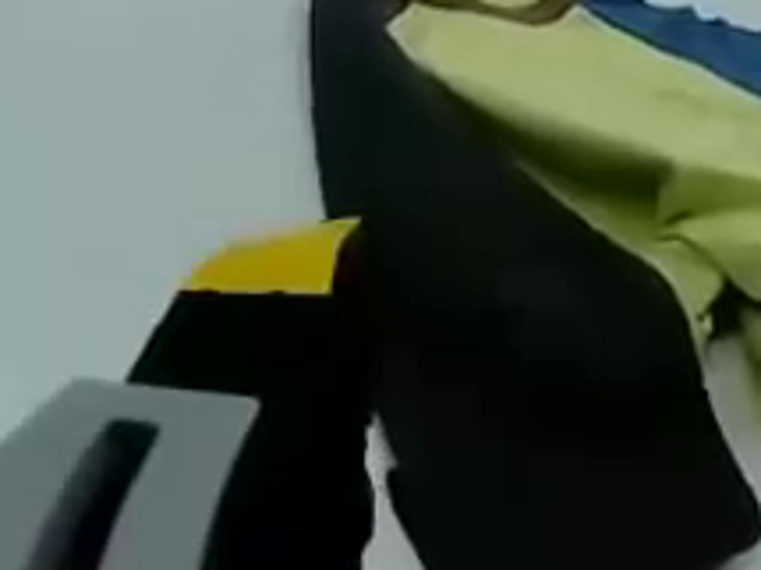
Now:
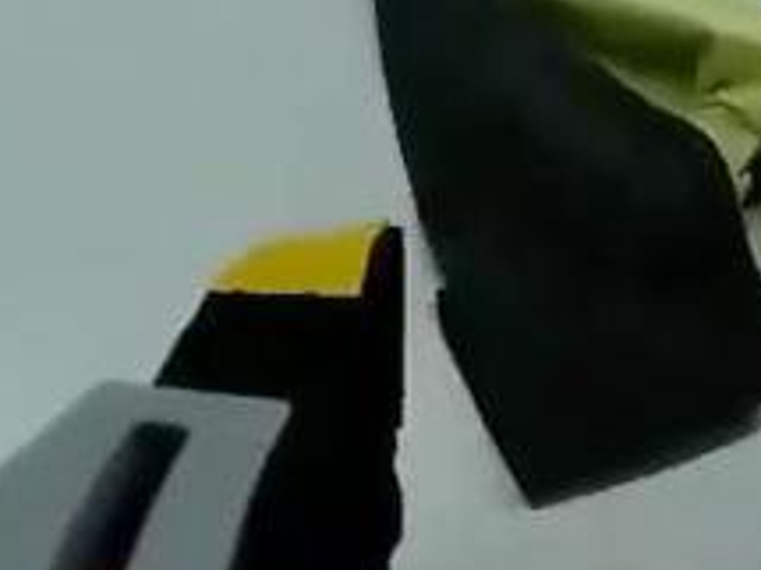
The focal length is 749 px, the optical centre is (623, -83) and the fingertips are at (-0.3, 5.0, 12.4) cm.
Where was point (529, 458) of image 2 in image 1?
out of view
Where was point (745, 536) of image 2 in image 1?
out of view
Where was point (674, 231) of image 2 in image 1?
[628, 389]
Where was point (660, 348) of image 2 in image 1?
[615, 513]
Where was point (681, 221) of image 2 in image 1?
[636, 377]
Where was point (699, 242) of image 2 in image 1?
[655, 398]
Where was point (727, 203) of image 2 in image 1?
[684, 349]
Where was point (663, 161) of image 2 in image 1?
[617, 311]
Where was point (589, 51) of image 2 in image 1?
[539, 178]
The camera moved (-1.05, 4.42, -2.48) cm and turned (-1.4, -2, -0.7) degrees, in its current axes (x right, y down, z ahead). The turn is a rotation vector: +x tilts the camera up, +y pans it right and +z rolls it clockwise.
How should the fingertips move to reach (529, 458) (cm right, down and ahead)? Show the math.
Same point in image 1: out of view, so can't triangulate
Estimated depth ~ 16.2 cm
Right of the camera ~ -2.5 cm
Down from the camera ~ 14.6 cm
Offset = (right, down, depth) - fingertips = (-2.5, 14.6, 16.2) - (-0.3, 5.0, 12.4) = (-2.2, 9.6, 3.8) cm
Would the fingertips close on that exact spot? no
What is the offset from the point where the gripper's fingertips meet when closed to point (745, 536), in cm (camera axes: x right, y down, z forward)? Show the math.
Same point in image 1: out of view, so can't triangulate
Estimated depth ~ 15.8 cm
Right of the camera ~ 3.5 cm
Down from the camera ~ 17.8 cm
Offset = (right, down, depth) - fingertips = (3.5, 17.8, 15.8) - (-0.3, 5.0, 12.4) = (3.8, 12.8, 3.4) cm
Would the fingertips close on that exact spot? no
